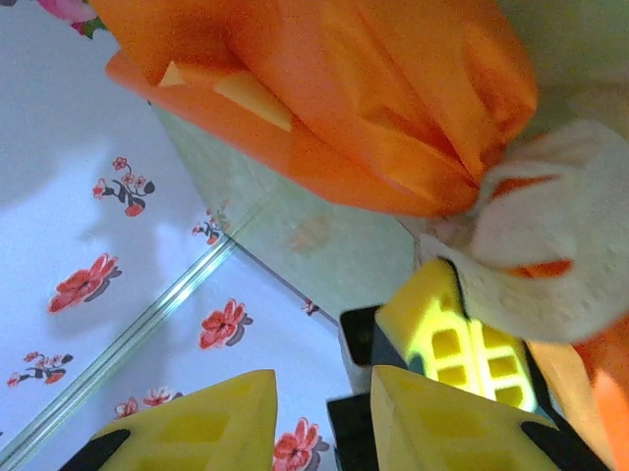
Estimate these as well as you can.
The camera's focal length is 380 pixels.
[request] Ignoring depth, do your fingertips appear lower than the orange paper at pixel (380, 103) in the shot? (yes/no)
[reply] Yes.
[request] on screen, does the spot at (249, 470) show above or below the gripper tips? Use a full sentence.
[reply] The spot at (249, 470) appears below the gripper tips in the photo.
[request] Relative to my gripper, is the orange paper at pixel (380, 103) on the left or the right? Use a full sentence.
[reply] The lateral correction needed for the orange paper at pixel (380, 103) is to the right.
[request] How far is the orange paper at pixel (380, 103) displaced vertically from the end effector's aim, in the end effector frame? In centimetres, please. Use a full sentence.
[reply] Relative to where the jaws point in the wrist view, the orange paper at pixel (380, 103) is 6.0 cm up.
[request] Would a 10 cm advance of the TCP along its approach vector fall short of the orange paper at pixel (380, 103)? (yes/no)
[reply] no
